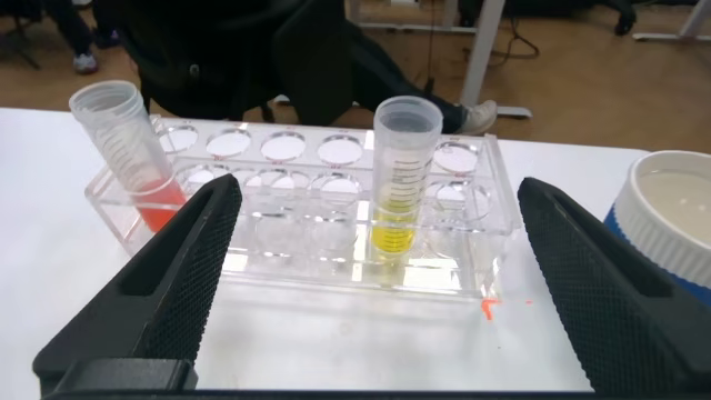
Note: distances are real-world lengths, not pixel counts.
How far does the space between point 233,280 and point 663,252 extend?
240 mm

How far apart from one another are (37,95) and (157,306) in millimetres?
2370

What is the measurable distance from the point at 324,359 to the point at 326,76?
0.829m

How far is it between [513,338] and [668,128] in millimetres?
1946

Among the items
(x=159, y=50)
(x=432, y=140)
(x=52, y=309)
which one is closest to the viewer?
(x=432, y=140)

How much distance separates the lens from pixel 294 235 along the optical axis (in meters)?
0.250

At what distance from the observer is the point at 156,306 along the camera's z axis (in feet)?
0.260

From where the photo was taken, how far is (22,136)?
0.354m

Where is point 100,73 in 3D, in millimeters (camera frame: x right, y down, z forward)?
(-1367, -705, 1935)

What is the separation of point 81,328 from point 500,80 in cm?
209.6

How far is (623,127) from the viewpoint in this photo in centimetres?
159.9

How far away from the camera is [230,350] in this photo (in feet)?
0.694

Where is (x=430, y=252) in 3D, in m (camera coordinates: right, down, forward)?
(0.051, 0.032, 0.237)

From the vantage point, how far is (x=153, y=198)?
0.209 m

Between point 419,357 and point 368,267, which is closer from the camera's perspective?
point 419,357

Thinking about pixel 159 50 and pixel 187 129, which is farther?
pixel 159 50

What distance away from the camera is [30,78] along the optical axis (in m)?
1.904

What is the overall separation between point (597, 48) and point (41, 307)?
107.30 inches

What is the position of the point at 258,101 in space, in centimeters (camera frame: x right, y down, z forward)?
(-24.6, -26.6, 93.9)

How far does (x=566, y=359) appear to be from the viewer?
20.8cm

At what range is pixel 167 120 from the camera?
24.9 cm

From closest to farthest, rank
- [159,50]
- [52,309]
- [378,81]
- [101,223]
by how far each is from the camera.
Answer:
[52,309]
[101,223]
[159,50]
[378,81]

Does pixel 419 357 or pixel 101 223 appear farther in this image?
pixel 101 223
